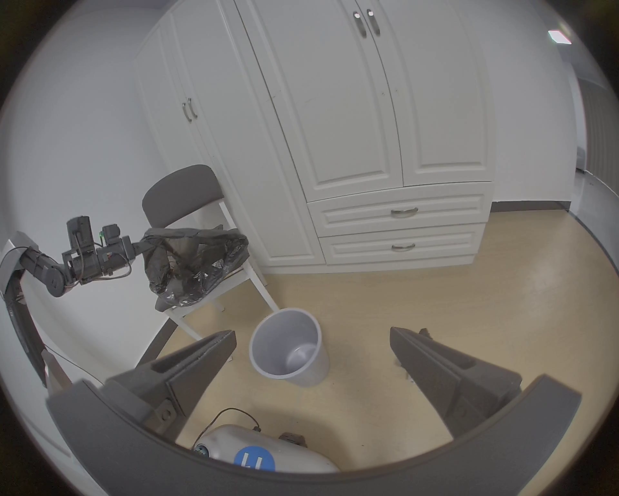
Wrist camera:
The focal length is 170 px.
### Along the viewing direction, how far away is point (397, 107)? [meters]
0.402 meters

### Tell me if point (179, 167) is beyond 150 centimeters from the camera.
No

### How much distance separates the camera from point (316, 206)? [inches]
28.1 inches

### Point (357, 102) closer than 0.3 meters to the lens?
No

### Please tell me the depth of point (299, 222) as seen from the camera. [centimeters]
79.0 centimeters

